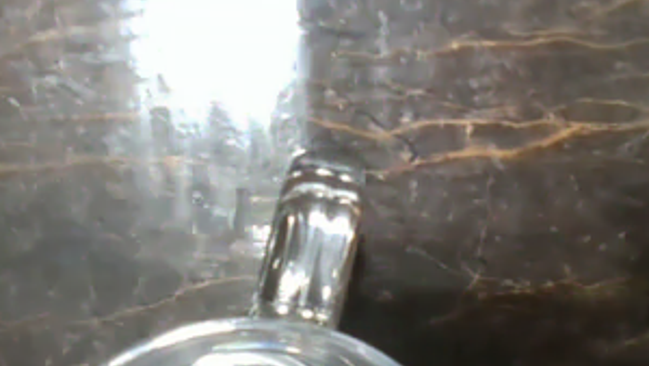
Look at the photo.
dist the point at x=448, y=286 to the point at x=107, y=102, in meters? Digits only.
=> 0.170
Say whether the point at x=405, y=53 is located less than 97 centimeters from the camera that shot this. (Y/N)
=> Y.
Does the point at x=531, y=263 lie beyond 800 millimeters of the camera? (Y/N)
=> N.
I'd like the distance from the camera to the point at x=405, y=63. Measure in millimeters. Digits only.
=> 430
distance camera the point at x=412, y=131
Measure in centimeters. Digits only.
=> 43.1
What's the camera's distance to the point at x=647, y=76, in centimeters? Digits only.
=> 43.5
